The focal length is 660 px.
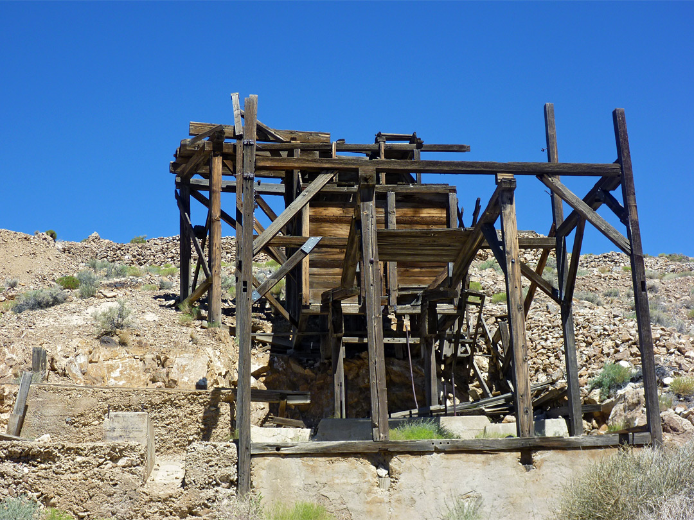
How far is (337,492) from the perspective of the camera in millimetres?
7281

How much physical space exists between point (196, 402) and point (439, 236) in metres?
4.10

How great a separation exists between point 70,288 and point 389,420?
1055 centimetres

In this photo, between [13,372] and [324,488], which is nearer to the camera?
[324,488]

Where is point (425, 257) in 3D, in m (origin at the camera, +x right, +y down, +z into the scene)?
(1.27, -0.05, 10.65)

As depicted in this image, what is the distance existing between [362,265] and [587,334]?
714cm

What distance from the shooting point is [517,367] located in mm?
7895

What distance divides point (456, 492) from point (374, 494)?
92 cm

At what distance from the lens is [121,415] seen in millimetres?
8305

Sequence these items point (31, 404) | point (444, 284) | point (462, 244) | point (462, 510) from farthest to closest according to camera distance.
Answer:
point (444, 284)
point (462, 244)
point (31, 404)
point (462, 510)

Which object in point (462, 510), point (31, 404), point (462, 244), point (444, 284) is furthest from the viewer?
point (444, 284)

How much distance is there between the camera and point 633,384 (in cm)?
1102

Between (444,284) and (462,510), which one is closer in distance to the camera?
(462,510)

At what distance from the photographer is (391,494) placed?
24.0ft

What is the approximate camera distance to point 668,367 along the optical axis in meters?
11.5

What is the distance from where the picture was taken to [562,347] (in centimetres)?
1409

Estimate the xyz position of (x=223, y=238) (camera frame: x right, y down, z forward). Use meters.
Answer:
(-5.55, -0.97, 29.55)

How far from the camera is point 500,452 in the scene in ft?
24.8

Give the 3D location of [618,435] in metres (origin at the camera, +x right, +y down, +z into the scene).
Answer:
(3.23, 2.09, 7.83)

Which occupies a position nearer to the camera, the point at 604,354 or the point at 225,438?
the point at 225,438

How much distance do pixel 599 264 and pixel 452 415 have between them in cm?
1728

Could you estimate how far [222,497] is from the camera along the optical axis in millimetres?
7176

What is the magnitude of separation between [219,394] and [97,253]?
2102cm
